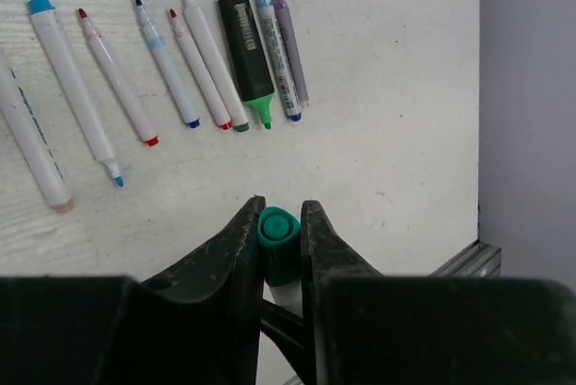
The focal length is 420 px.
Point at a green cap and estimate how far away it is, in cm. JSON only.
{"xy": [278, 226], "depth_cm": 12.6}
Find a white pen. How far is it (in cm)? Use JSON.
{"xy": [44, 16], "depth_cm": 21.7}
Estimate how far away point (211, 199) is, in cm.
31.1
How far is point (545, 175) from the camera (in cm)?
60.4
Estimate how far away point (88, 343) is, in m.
0.034
